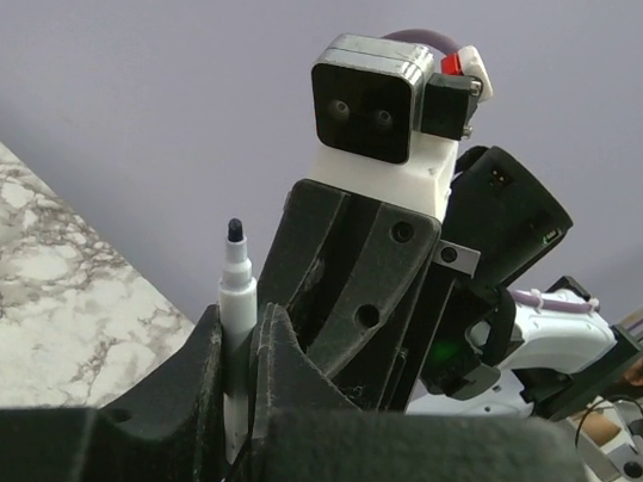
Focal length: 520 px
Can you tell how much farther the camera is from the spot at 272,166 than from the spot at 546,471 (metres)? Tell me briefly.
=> Estimated 0.700 m.
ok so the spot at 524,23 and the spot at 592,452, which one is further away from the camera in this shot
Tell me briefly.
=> I think the spot at 592,452.
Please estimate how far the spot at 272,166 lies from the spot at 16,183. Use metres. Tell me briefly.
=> Looks like 0.351 m.
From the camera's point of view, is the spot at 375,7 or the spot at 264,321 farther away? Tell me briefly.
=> I'd go with the spot at 375,7.
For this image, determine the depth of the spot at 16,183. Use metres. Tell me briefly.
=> Maybe 0.661 m.
